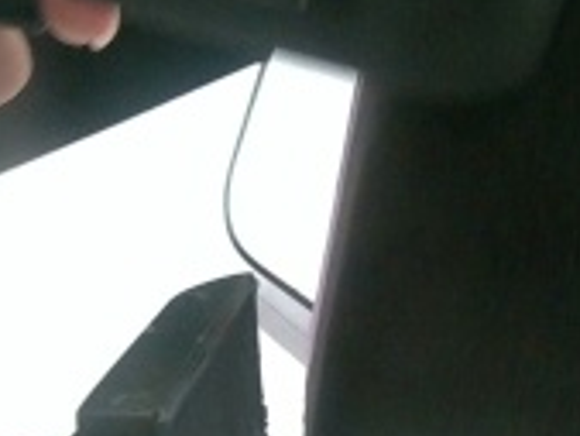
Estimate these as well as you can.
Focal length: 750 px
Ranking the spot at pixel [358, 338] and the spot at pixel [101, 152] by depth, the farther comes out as the spot at pixel [101, 152].
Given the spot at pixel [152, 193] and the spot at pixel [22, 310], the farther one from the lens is the spot at pixel [152, 193].
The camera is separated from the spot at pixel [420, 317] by 4 inches.
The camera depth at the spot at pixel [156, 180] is 17 inches.
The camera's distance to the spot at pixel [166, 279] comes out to 13 inches.
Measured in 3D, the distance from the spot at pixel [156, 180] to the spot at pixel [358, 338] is 13 inches.
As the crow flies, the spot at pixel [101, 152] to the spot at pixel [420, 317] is 16 inches.
